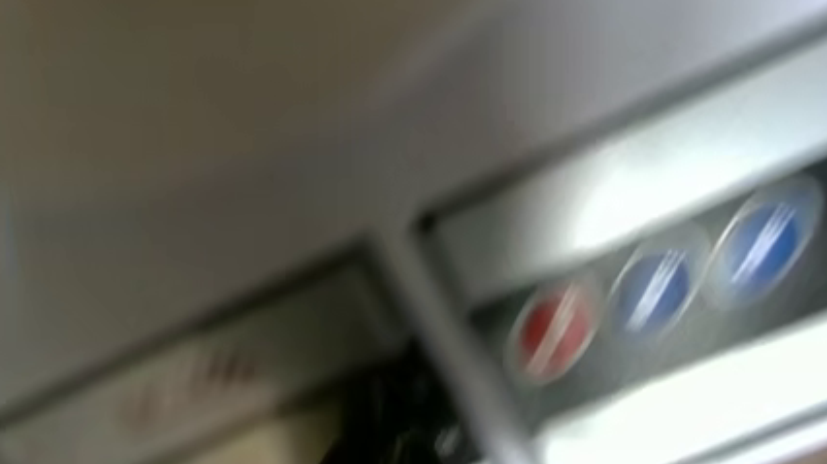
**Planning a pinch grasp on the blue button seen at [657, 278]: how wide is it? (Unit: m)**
The physical width of the blue button seen at [657, 278] comes out to 0.01 metres.

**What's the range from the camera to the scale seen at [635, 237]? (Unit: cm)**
The scale seen at [635, 237] appears at a camera distance of 8 centimetres.

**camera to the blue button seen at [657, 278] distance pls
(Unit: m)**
The distance between the lens and the blue button seen at [657, 278] is 0.08 metres.

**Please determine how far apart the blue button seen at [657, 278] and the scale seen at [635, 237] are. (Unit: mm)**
As the crow flies, the blue button seen at [657, 278] to the scale seen at [635, 237] is 7 millimetres.

